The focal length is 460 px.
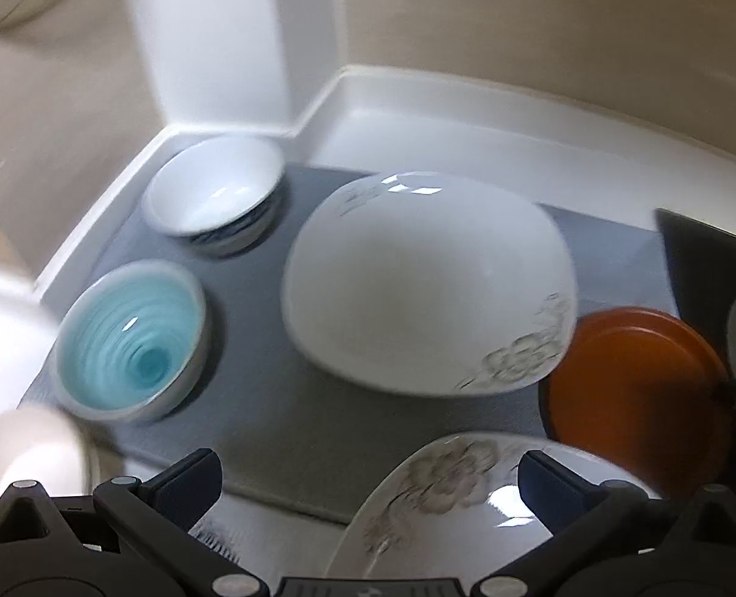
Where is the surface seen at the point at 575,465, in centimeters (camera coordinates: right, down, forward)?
(11.7, 9.2, 22.7)

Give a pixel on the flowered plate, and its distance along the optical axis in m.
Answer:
(447, 511), 0.238 m

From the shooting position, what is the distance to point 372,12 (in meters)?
0.438

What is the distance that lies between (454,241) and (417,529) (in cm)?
22.6

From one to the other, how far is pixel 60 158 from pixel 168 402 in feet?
0.773

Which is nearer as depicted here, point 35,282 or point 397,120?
point 35,282

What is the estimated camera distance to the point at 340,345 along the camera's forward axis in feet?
0.980

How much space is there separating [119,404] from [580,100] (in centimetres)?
54.7

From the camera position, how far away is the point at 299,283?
32.4 cm

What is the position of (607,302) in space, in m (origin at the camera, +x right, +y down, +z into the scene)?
(0.190, 0.000, 0.332)

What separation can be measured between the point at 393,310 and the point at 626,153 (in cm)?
36.7

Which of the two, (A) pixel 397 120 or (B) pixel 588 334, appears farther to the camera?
(A) pixel 397 120

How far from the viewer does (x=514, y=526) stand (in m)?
0.232

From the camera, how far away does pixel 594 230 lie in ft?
1.247

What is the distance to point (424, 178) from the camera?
385 mm

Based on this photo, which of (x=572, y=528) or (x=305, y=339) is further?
(x=305, y=339)

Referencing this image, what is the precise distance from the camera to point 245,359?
31.6 centimetres

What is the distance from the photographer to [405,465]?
9.40 inches
